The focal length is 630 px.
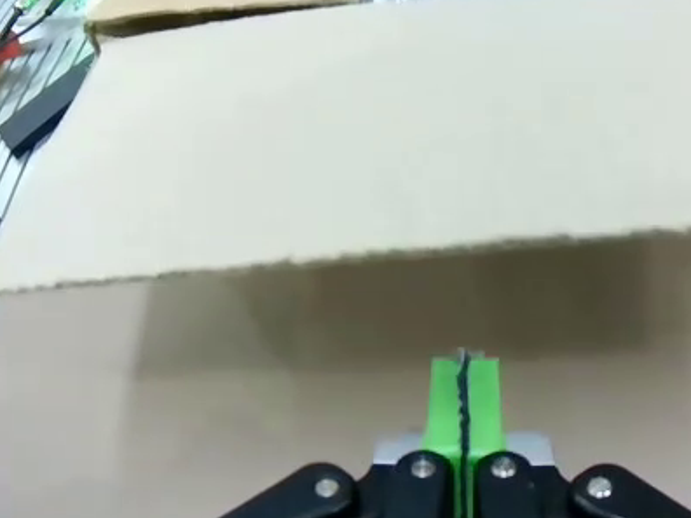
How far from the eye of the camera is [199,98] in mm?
196

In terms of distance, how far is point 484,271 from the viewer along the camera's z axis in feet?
0.874

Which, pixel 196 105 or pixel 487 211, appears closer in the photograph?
pixel 487 211

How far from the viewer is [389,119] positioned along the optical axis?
0.557ft

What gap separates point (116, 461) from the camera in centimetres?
24.5

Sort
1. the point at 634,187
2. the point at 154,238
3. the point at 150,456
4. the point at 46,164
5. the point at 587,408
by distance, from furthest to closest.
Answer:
the point at 150,456 → the point at 587,408 → the point at 46,164 → the point at 154,238 → the point at 634,187

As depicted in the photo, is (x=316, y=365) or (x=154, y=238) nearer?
(x=154, y=238)

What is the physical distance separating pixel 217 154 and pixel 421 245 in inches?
2.77

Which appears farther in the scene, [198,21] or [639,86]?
[198,21]

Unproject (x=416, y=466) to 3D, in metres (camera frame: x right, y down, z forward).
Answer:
(0.012, 0.037, 0.108)

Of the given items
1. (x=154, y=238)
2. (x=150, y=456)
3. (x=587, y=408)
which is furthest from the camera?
(x=150, y=456)

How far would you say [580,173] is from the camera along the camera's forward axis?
14.2 centimetres

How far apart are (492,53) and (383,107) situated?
0.042 metres

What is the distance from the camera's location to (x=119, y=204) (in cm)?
16.8

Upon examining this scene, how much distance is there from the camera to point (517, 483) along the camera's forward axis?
10.0 cm

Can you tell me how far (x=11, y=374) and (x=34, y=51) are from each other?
599mm

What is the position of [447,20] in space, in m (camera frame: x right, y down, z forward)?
(0.034, -0.083, 0.204)

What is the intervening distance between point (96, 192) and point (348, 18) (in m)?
0.109

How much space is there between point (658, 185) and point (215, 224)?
109mm

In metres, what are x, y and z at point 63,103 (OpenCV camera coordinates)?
(-0.310, -0.162, 0.615)

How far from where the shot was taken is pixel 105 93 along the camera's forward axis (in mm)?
213

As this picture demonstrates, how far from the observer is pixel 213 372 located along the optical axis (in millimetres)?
261
